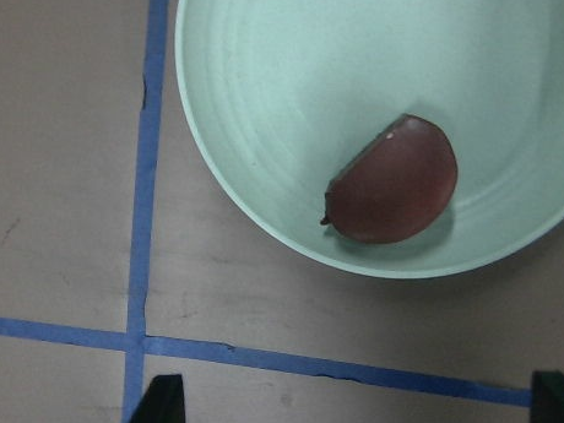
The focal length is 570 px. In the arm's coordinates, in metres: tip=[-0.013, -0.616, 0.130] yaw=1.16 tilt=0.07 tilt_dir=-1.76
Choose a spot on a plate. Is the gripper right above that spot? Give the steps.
Plate: at (476, 9)
Going straight down, the gripper lands at: (352, 267)
Gap right in the image ≈ 0.055 m
Gap up in the image ≈ 0.123 m
Image right, in the arm's axes = (cos(yaw), sin(yaw)) = (cos(1.16), sin(1.16)) = (0.399, 0.917)
Image up, in the arm's axes = (-sin(yaw), cos(yaw)) = (-0.917, 0.399)
Move = gap right × image right + gap up × image up = 0.055 × (0.399, 0.917) + 0.123 × (-0.917, 0.399) = (-0.091, 0.100) m
Target = tip + move = (-0.013, -0.616) + (-0.091, 0.100) = (-0.104, -0.516) m
Length of the move = √((-0.091)² + 0.100²) = 0.135 m
Lined up (within 0.02 m)? 0.135 ≥ 0.02, so no
